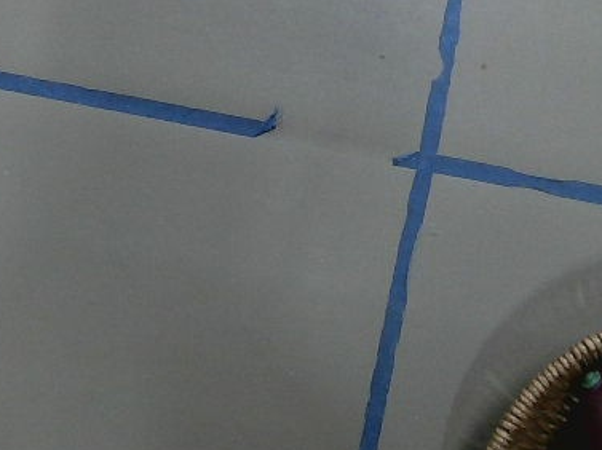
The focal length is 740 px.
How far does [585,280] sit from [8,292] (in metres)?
0.313

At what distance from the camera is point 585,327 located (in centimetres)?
41.0

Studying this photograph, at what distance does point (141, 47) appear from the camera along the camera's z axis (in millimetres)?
404

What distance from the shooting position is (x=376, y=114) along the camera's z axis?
40.7cm

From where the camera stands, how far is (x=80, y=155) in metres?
0.404

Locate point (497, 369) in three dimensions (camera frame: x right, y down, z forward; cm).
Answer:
(10.3, 7.6, 40.9)

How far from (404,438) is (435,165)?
0.483 ft

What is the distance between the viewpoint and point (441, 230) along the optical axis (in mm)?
408

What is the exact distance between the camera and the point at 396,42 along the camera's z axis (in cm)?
40.6

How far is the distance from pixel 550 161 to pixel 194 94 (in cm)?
19.6

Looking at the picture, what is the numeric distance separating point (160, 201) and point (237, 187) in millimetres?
43

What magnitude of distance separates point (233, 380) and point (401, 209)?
0.428ft

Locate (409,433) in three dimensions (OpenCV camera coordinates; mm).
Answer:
(57, 111, 409)

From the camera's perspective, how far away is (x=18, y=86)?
40.3cm

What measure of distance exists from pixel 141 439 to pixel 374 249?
6.48 inches

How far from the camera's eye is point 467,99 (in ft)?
1.337

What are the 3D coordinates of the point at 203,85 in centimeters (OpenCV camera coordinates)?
(-5.4, -7.8, 40.5)

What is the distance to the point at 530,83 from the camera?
408 mm
